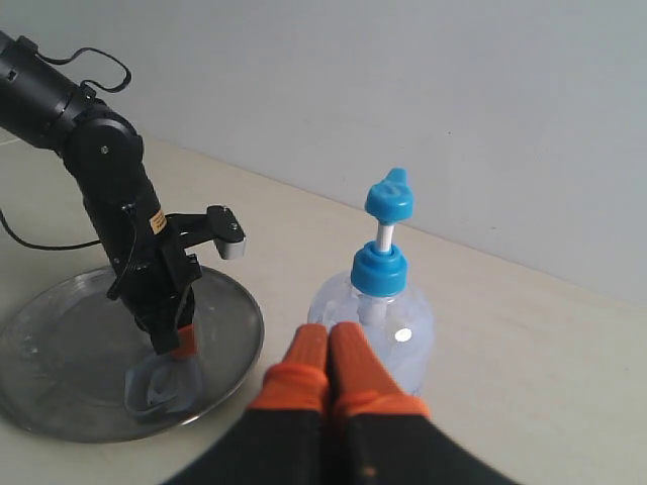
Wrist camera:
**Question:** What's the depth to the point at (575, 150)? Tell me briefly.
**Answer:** 62.6 centimetres, roughly.

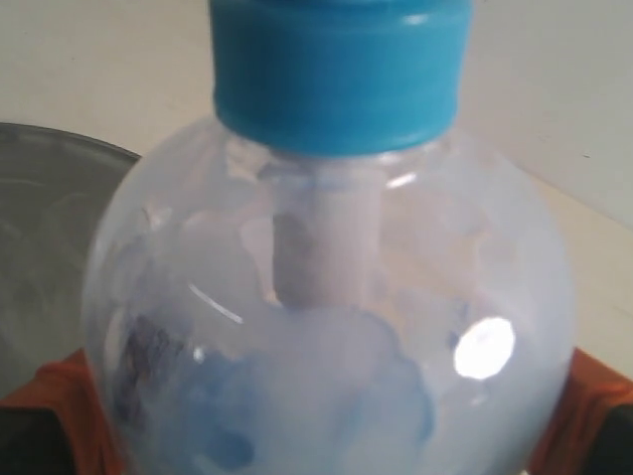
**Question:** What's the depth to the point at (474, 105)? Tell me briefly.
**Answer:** 50.8 centimetres, roughly.

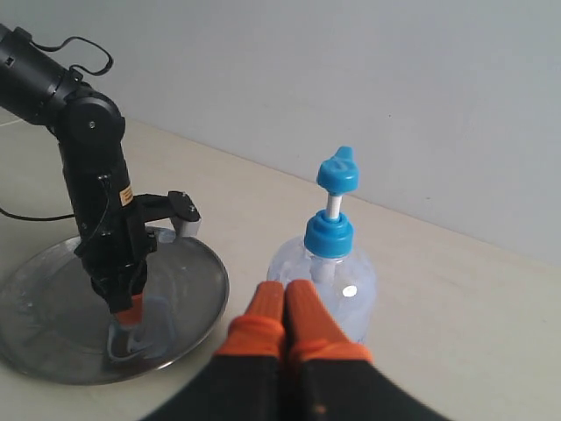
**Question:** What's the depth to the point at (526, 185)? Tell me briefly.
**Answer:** 63.8 centimetres, roughly.

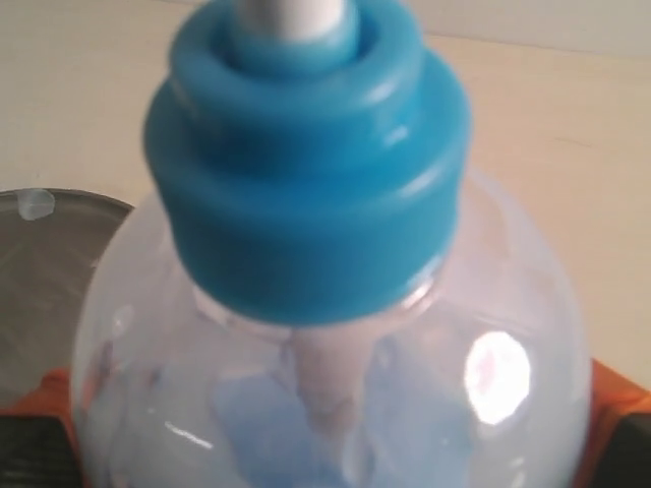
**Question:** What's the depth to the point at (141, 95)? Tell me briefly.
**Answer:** 46.2 centimetres, roughly.

